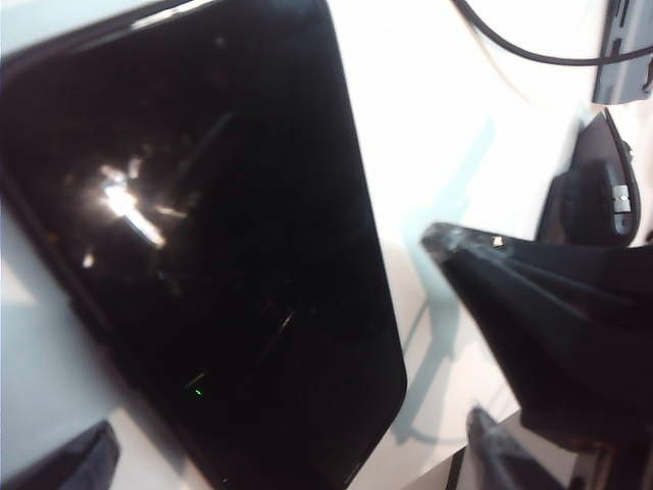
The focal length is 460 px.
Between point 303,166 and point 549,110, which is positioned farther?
point 549,110

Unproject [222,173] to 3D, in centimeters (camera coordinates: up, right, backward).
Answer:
(1.5, -2.3, -9.6)

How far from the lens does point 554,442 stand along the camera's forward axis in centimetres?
16.4

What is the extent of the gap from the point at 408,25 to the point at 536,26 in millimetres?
113

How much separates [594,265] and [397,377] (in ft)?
0.26

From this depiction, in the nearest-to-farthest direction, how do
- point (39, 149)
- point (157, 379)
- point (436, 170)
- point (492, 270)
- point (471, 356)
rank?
point (39, 149) < point (157, 379) < point (492, 270) < point (436, 170) < point (471, 356)

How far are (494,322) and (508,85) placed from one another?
0.12 meters

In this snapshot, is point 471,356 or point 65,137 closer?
point 65,137

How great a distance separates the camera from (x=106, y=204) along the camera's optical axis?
0.261ft

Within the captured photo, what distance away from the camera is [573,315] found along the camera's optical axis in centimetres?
14.3

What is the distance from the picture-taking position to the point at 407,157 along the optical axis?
169 millimetres

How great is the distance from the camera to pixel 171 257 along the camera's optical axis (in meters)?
0.09

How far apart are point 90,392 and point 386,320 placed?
93mm

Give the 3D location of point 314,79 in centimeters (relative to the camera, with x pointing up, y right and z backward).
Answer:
(3.9, -0.5, -10.9)

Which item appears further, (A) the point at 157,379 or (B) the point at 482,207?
(B) the point at 482,207

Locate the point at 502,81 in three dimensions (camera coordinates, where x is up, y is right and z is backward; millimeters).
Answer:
(76, 77, -214)

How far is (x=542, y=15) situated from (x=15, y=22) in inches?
9.21

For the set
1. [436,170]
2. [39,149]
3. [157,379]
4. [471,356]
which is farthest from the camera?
[471,356]

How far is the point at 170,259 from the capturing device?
91 mm

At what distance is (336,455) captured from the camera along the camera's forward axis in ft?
0.51

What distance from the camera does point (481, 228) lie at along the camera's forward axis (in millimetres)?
235

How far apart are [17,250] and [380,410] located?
130mm

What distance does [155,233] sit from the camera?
88 mm
